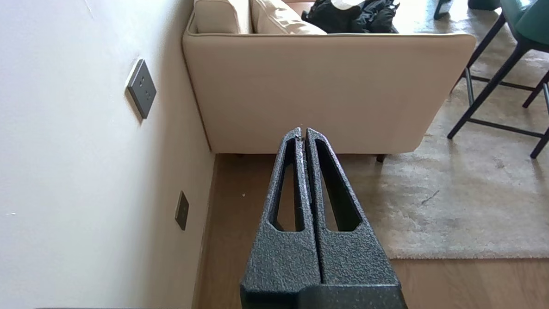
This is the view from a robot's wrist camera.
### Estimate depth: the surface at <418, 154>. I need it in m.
1.411 meters

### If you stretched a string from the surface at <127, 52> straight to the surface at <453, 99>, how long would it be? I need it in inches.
65.4 inches

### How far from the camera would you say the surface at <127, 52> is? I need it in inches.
21.1 inches

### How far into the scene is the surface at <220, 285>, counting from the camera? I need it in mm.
1074 millimeters

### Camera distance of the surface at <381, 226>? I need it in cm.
119.7 centimeters

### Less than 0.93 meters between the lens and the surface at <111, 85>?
yes

